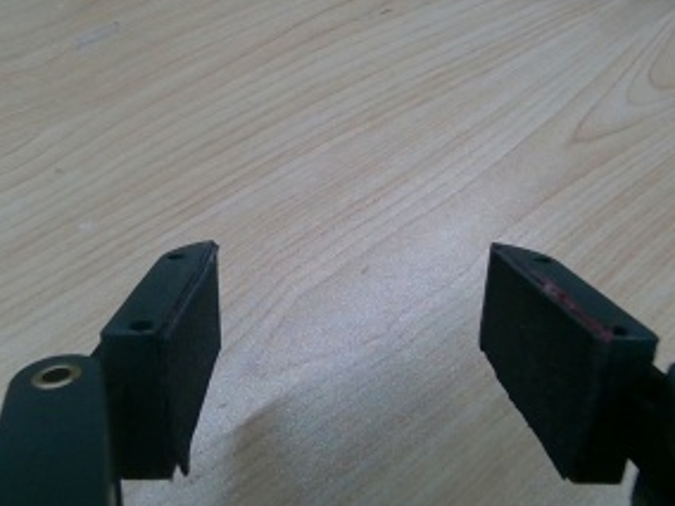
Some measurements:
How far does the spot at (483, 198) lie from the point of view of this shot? 161 mm.
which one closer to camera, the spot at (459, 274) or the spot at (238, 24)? The spot at (459, 274).
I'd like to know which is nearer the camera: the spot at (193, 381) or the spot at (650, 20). The spot at (193, 381).
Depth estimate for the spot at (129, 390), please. 69 mm.
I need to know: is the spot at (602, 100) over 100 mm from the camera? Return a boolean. True
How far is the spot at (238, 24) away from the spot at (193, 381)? 193 mm.
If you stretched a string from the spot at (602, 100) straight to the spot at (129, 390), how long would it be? 186 mm.
